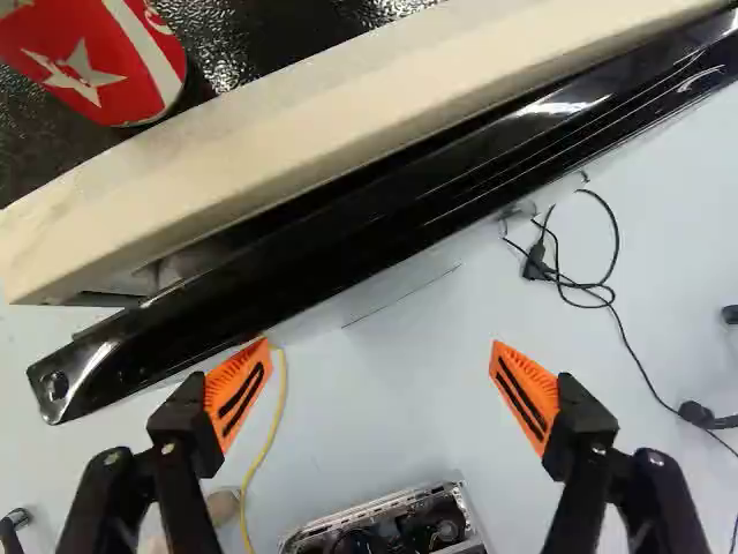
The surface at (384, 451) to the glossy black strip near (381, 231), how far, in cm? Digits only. 90.5
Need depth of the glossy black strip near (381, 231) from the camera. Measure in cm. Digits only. 15.8
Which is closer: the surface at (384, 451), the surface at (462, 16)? surface at (462, 16)
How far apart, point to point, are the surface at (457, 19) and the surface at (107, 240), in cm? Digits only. 20.6
